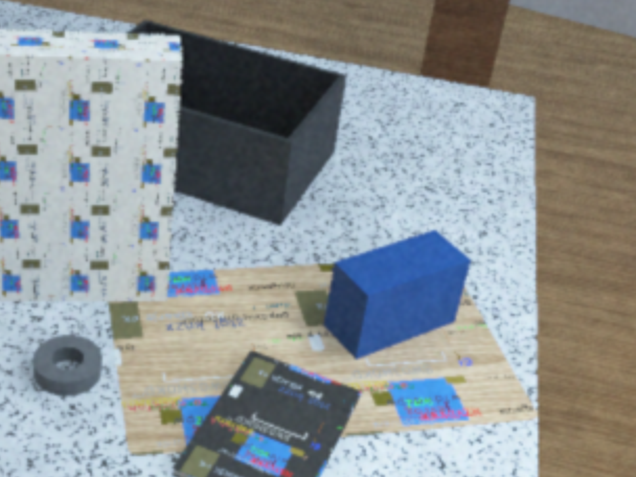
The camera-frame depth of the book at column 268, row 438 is 38.8in.
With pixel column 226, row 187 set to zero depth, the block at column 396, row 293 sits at -7.8in.
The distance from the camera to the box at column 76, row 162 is 39.9in.
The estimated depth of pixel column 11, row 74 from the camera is 37.2in.
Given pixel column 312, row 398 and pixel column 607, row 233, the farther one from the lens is pixel column 607, row 233.
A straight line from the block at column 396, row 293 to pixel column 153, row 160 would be 11.1in long.
